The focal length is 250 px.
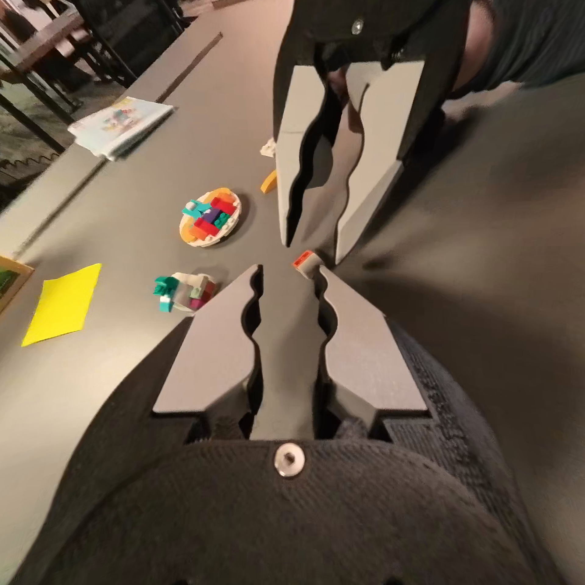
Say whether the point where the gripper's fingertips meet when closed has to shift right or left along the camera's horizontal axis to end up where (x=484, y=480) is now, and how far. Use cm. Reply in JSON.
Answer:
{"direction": "right", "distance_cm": 4.0}

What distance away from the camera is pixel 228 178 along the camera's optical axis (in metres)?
0.262

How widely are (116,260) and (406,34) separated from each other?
29.5 cm

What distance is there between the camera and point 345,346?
0.082m

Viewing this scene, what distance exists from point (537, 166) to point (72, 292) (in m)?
0.415

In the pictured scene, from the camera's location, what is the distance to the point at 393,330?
89 mm

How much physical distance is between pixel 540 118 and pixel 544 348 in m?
0.167

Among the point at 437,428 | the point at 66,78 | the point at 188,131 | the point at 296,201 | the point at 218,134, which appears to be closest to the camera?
the point at 437,428

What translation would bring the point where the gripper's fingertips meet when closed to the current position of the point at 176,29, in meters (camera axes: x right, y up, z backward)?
(-0.743, 1.672, -1.424)

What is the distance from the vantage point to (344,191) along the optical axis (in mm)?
203

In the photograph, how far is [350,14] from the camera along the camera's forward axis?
0.120m

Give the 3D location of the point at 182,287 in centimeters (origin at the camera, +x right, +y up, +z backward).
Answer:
(-8.1, 0.4, -18.1)

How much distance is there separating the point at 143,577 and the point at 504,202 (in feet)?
0.726

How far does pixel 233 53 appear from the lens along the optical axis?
1.341 ft

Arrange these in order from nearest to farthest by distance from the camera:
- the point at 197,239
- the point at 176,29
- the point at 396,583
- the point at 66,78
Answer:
the point at 396,583 → the point at 197,239 → the point at 176,29 → the point at 66,78

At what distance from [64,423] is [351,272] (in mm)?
247

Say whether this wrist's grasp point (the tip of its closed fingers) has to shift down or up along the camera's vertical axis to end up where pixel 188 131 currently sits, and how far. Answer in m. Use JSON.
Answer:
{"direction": "up", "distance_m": 0.206}

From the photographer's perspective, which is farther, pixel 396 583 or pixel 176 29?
pixel 176 29

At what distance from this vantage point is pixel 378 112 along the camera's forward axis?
0.408ft

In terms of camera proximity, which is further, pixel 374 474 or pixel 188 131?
pixel 188 131

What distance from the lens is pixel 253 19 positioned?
17.50 inches

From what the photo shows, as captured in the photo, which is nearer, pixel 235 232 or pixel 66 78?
pixel 235 232

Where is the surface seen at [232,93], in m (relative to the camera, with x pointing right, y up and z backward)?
(-0.085, 0.281, -0.346)

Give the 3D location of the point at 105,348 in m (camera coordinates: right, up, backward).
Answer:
(-0.161, -0.048, -0.212)

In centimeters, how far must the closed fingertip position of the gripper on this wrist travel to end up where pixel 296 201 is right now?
4.6

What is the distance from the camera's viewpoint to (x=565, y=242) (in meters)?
0.136

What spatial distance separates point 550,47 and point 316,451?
28.2 centimetres
